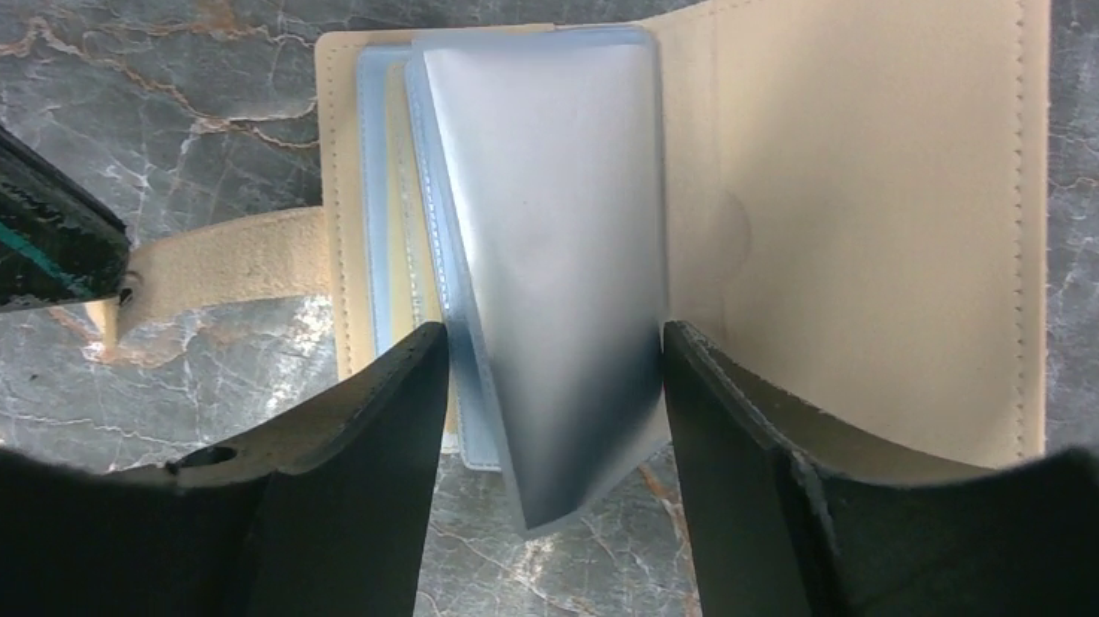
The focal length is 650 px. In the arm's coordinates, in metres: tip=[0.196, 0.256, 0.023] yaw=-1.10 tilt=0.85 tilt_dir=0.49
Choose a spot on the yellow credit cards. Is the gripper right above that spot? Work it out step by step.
Yellow credit cards: at (401, 200)
Where the gripper would land: (557, 335)
Offset right in the image ≈ -0.038 m
Offset up in the image ≈ 0.032 m
Image right, in the arm's axes = (cos(yaw), sin(yaw)) = (cos(-1.10), sin(-1.10)) = (0.454, -0.891)
Image up, in the arm's axes = (-sin(yaw), cos(yaw)) = (0.891, 0.454)
Move = offset right × image right + offset up × image up = -0.038 × (0.454, -0.891) + 0.032 × (0.891, 0.454) = (0.011, 0.048) m
Target = tip + move = (0.196, 0.256) + (0.011, 0.048) = (0.207, 0.304) m
Distance to move = √(0.011² + 0.048²) = 0.049 m
Lined up (within 0.02 m)? 0.049 ≥ 0.02, so no
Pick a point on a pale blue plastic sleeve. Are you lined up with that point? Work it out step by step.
Pale blue plastic sleeve: at (546, 200)
Where the gripper would land: (557, 335)
Offset right in the image ≈ -0.002 m
Offset up in the image ≈ 0.030 m
Image right, in the arm's axes = (cos(yaw), sin(yaw)) = (cos(-1.10), sin(-1.10)) = (0.454, -0.891)
Image up, in the arm's axes = (-sin(yaw), cos(yaw)) = (0.891, 0.454)
Move = offset right × image right + offset up × image up = -0.002 × (0.454, -0.891) + 0.030 × (0.891, 0.454) = (0.026, 0.015) m
Target = tip + move = (0.196, 0.256) + (0.026, 0.015) = (0.222, 0.271) m
Distance to move = √(0.026² + 0.015²) = 0.030 m
Lined up (within 0.02 m)? 0.030 ≥ 0.02, so no
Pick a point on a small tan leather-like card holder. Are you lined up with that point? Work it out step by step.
Small tan leather-like card holder: at (887, 170)
Where the gripper would land: (557, 335)
Offset right in the image ≈ 0.075 m
Offset up in the image ≈ 0.038 m
Image right, in the arm's axes = (cos(yaw), sin(yaw)) = (cos(-1.10), sin(-1.10)) = (0.454, -0.891)
Image up, in the arm's axes = (-sin(yaw), cos(yaw)) = (0.891, 0.454)
Move = offset right × image right + offset up × image up = 0.075 × (0.454, -0.891) + 0.038 × (0.891, 0.454) = (0.068, -0.050) m
Target = tip + move = (0.196, 0.256) + (0.068, -0.050) = (0.264, 0.206) m
Distance to move = √(0.068² + (-0.050)²) = 0.084 m
Lined up (within 0.02 m)? 0.084 ≥ 0.02, so no
